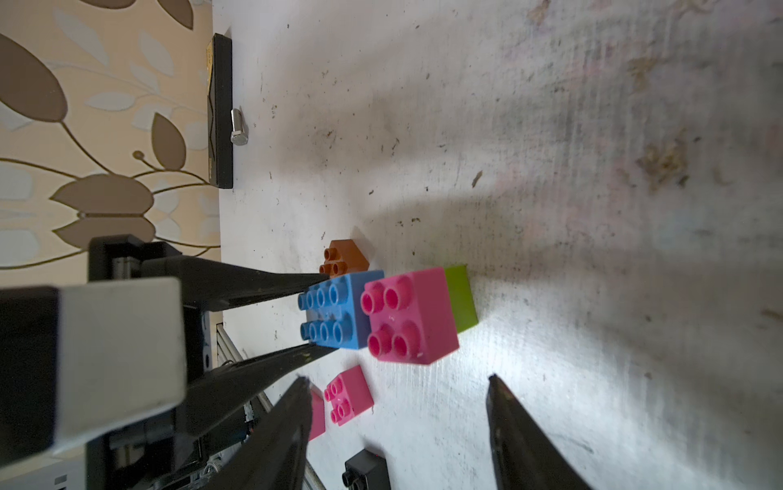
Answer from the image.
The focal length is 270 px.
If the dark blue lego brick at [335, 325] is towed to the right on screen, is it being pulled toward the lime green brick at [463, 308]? yes
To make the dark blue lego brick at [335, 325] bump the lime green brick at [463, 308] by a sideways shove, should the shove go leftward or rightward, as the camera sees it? rightward
